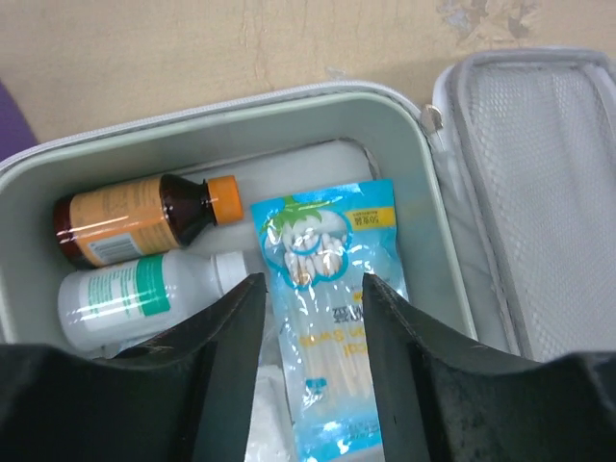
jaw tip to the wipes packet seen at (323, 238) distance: 3.9 inches
